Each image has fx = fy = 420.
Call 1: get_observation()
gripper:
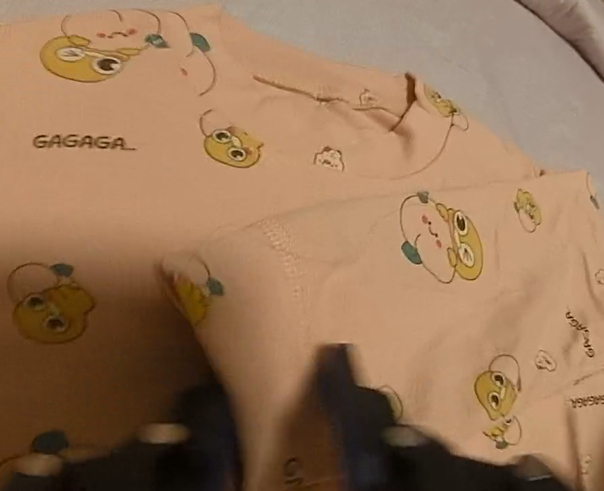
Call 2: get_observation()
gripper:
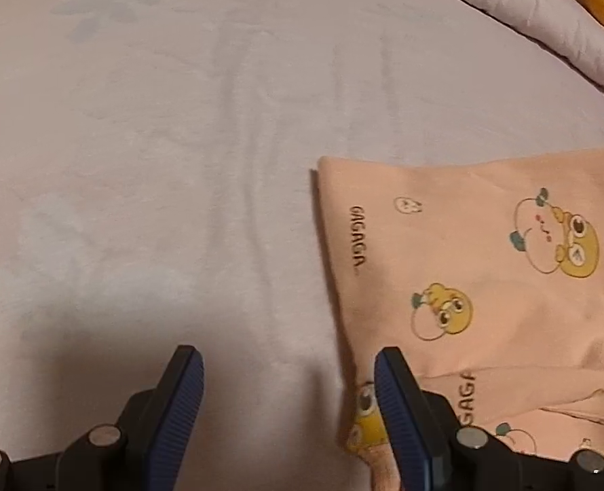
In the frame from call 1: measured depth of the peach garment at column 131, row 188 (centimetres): 12.1
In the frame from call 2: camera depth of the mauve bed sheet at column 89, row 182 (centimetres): 17.9
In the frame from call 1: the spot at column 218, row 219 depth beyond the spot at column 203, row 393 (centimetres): 3.2
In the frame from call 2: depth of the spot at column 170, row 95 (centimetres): 22.1
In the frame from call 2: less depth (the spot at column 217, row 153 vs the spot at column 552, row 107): spot at column 217, row 153
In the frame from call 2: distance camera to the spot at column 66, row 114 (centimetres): 19.4
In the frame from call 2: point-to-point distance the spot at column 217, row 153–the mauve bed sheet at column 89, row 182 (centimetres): 6.8
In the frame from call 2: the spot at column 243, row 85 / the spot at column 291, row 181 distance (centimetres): 7.7
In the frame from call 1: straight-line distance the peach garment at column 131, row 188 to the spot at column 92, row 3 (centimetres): 10.3
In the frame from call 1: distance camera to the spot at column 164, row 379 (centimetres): 10.5
